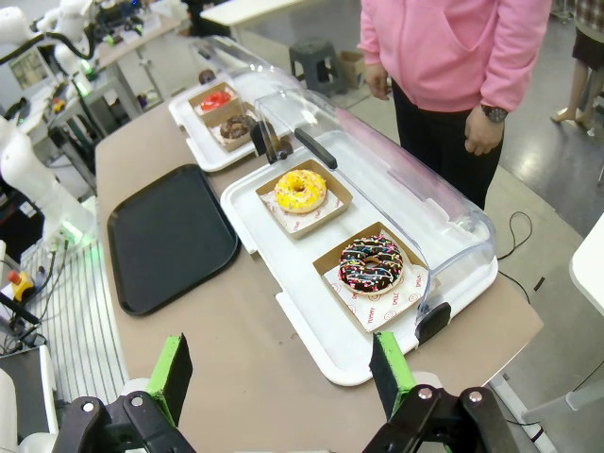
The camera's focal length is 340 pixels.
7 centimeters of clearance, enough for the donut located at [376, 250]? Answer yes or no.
No
